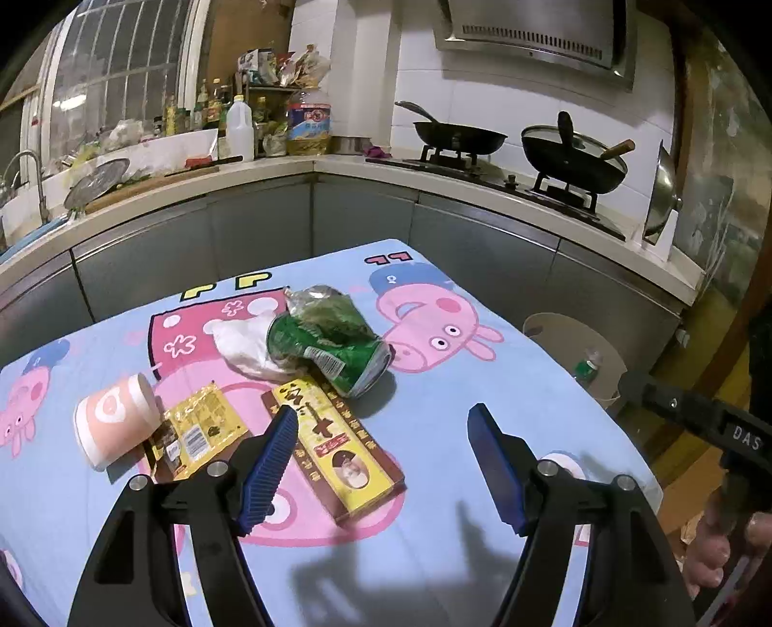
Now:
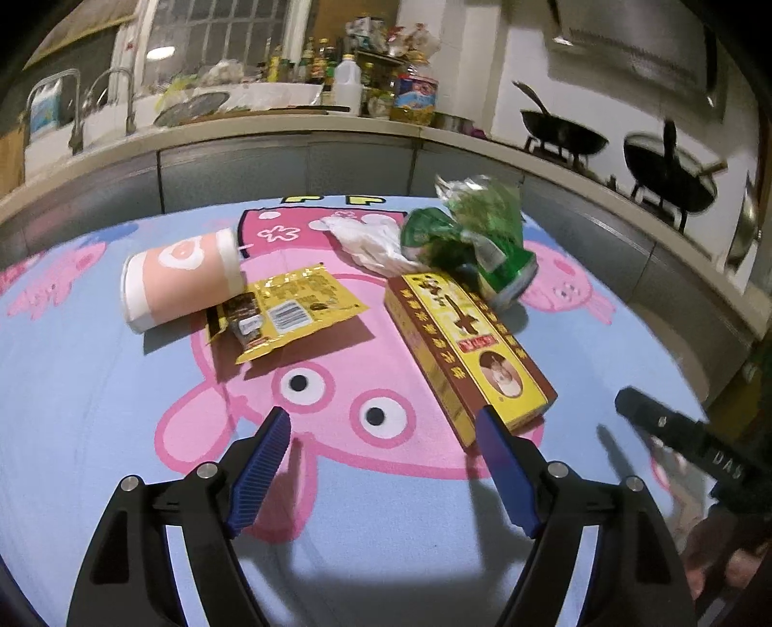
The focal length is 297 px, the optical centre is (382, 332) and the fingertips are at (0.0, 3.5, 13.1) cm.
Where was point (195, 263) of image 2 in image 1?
[121, 416]
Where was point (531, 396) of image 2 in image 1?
[377, 483]
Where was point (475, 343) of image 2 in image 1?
[329, 446]
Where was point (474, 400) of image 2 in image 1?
[327, 496]
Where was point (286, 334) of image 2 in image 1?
[195, 461]
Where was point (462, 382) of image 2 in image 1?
[318, 483]
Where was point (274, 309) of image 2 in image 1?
[186, 435]
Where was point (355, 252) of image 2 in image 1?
[238, 363]
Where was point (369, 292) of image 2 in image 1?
[253, 401]
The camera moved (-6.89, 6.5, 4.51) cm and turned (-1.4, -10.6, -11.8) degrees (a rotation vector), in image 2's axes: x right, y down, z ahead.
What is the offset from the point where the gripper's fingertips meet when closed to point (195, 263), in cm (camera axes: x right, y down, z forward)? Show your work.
Same point in image 1: (121, 416)
Lens distortion: too large to triangulate
Depth ≈ 15.5 cm
Right of the camera ≈ -11.6 cm
Down from the camera ≈ -4.3 cm
Offset = (right, down, depth) - fingertips = (-11.6, -4.3, 15.5) - (0.0, 3.5, 13.1) = (-11.6, -7.8, 2.4) cm
Between the fingers? no
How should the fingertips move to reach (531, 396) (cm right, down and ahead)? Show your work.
Same point in image 1: (377, 483)
Lens distortion: too large to triangulate
Depth ≈ 14.0 cm
Right of the camera ≈ 7.9 cm
Down from the camera ≈ 3.4 cm
Offset = (right, down, depth) - fingertips = (7.9, 3.4, 14.0) - (0.0, 3.5, 13.1) = (7.9, -0.1, 0.9) cm
Between the fingers? no
